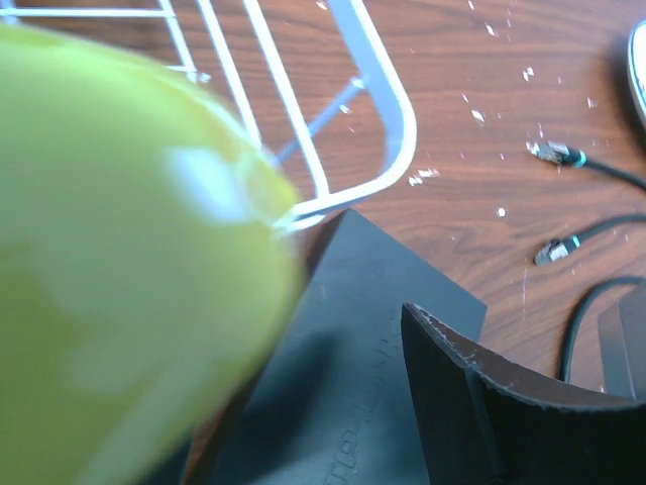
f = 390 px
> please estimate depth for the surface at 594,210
33.0 centimetres.
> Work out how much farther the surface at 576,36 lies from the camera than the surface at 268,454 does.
23.8 centimetres.
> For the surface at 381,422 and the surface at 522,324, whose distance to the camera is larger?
The surface at 522,324.
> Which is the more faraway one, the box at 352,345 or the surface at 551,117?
The surface at 551,117.
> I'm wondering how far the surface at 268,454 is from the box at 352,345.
5.7 centimetres.
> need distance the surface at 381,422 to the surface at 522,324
13.9 centimetres.
